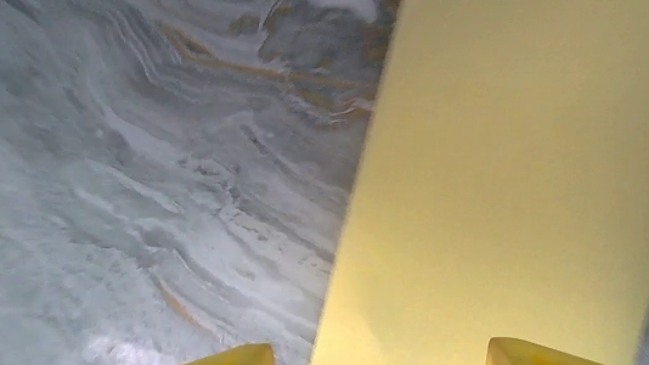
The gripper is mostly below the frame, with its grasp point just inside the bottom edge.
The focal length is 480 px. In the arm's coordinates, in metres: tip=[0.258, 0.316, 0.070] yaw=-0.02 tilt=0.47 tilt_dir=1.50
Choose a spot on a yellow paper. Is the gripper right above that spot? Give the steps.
Yellow paper: at (547, 73)
Spot straight below the gripper: (376, 300)
Error right in the picture ≈ 0.056 m
Error up in the picture ≈ 0.071 m
Picture right, in the arm's axes = (cos(yaw), sin(yaw)) = (cos(-0.02), sin(-0.02)) = (1.000, -0.020)
Picture up, in the arm's axes = (-sin(yaw), cos(yaw)) = (0.020, 1.000)
Move = error right × picture right + error up × picture up = 0.056 × (1.000, -0.020) + 0.071 × (0.020, 1.000) = (0.057, 0.070) m
New position = tip + move = (0.258, 0.316) + (0.057, 0.070) = (0.315, 0.386) m
Length of the move = √(0.057² + 0.070²) = 0.090 m
Lined up (within 0.02 m)? 0.090 ≥ 0.02, so no
